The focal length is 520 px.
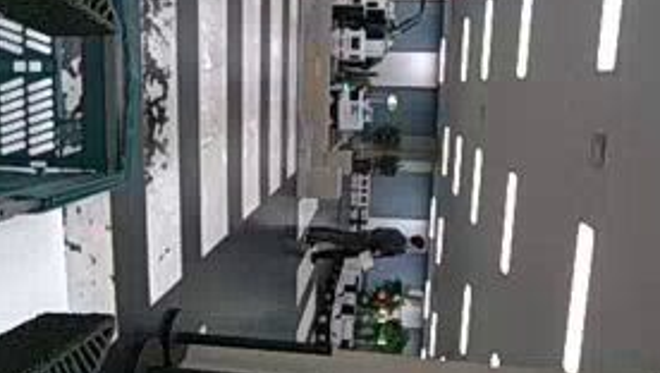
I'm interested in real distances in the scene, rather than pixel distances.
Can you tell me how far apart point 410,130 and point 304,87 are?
7.21 meters

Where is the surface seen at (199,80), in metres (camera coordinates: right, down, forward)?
(-0.778, -0.634, 3.041)

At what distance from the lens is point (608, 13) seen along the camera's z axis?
3.78 meters

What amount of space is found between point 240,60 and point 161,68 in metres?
1.36

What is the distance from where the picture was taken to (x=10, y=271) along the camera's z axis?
51.6 cm

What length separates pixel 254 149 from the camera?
4388mm

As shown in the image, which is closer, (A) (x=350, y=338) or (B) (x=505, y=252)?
(B) (x=505, y=252)

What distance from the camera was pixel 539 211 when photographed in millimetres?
5233

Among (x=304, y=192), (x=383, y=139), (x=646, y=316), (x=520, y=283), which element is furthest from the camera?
(x=383, y=139)

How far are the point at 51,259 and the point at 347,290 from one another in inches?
370.05

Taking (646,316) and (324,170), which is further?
(324,170)

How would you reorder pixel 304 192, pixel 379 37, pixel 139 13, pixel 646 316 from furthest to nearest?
pixel 379 37
pixel 304 192
pixel 646 316
pixel 139 13

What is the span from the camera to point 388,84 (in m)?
13.51

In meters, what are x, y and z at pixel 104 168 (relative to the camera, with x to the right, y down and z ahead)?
(-0.192, -0.015, 0.431)

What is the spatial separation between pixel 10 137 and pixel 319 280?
29.195 ft

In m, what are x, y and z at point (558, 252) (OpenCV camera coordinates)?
(2.007, 0.580, 4.672)

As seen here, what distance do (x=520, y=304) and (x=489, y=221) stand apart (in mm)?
1935

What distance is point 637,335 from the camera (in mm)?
3218

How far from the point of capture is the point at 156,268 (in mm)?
2588

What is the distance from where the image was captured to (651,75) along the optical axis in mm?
3182

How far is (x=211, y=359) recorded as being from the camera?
10.029 ft

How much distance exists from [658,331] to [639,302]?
0.25m

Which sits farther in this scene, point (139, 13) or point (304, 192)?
point (304, 192)
